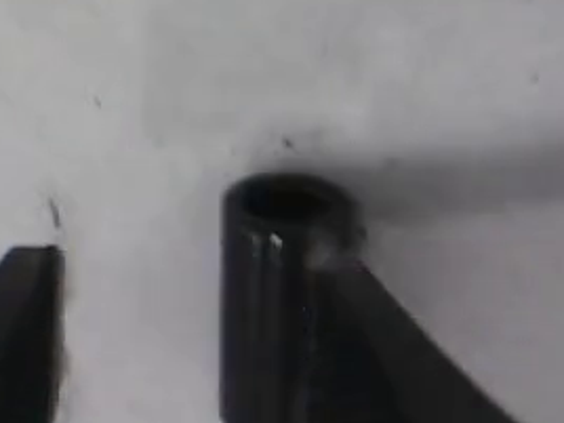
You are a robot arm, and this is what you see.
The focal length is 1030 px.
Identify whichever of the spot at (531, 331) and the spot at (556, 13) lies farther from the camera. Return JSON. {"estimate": "spot at (531, 331)"}
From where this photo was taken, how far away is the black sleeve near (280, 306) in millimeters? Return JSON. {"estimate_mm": 138}
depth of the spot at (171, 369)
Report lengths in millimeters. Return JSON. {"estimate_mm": 164}
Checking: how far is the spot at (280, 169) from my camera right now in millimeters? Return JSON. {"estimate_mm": 143}
